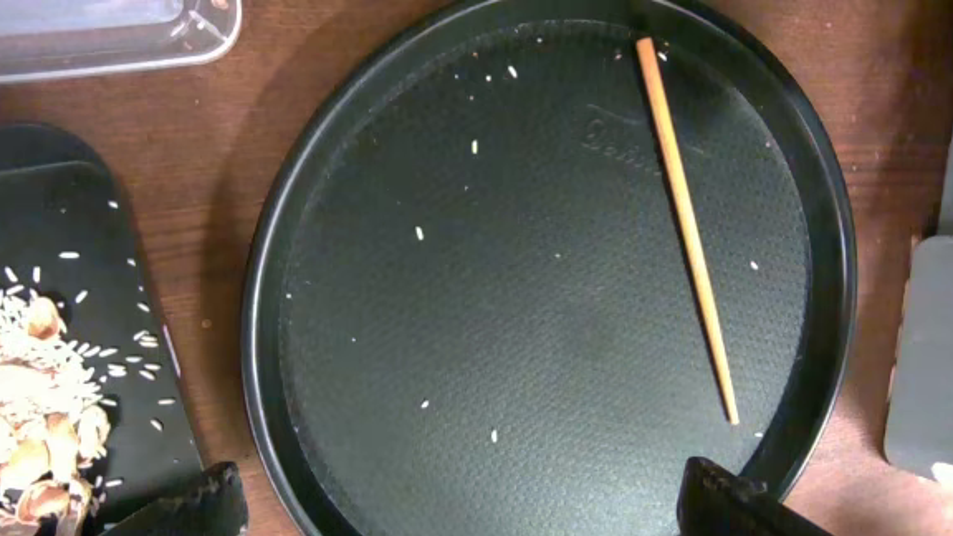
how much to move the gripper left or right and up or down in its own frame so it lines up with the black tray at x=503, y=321 right 2 cm, down 7 cm
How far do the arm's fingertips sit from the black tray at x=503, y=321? roughly 20 cm
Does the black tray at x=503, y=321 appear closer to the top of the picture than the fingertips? yes
